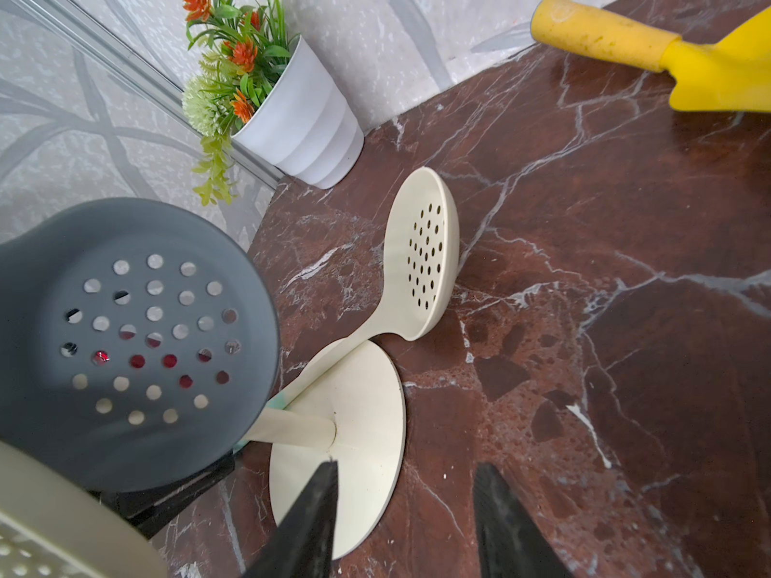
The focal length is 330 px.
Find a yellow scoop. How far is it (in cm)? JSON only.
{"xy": [751, 66], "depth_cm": 15.4}
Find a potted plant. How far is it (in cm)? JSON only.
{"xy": [300, 131], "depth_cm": 34.8}
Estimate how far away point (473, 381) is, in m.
0.188
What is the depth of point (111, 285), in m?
0.131
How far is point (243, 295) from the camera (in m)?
0.136
